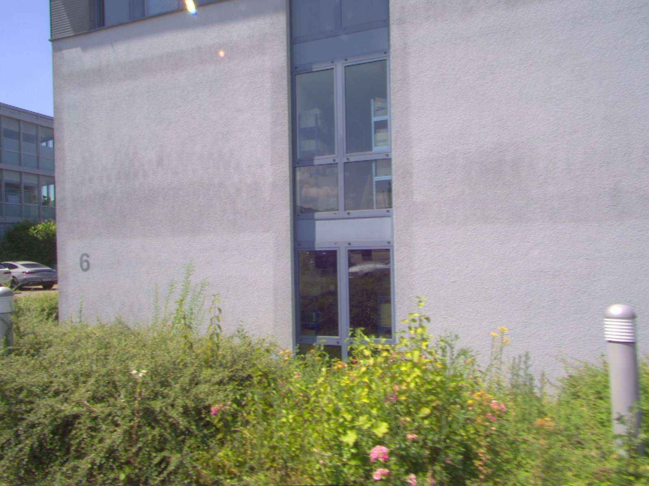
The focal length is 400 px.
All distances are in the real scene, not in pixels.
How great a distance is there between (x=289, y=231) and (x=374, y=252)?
162 cm

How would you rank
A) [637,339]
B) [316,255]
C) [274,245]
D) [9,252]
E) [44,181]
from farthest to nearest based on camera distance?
[44,181] → [9,252] → [316,255] → [274,245] → [637,339]

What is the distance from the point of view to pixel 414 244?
672cm

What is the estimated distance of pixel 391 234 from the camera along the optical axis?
6.97 meters

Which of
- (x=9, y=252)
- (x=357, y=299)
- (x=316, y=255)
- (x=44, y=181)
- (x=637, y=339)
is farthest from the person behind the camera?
(x=44, y=181)

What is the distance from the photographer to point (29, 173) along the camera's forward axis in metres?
29.1

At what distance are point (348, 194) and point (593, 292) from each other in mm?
4437

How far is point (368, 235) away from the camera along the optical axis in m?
7.09

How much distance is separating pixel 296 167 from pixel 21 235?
2611 centimetres

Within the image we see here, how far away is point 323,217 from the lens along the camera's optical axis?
7330mm

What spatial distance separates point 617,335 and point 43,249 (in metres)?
30.3

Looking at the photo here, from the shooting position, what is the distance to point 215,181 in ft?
25.7

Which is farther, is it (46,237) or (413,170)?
(46,237)

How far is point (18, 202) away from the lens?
93.0ft

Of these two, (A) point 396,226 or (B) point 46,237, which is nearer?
(A) point 396,226

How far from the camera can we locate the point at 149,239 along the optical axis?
832 centimetres

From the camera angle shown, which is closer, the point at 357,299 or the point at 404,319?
the point at 404,319

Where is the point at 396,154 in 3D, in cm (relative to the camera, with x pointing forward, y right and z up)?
(680, 122, 144)

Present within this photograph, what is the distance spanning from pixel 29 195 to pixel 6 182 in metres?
6.29

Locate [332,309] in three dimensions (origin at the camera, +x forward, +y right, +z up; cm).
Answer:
(863, 19, -139)

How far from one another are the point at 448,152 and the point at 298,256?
3.16 meters

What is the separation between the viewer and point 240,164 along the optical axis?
25.3 feet

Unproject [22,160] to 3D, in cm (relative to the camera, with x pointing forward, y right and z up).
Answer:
(2869, -2191, 573)
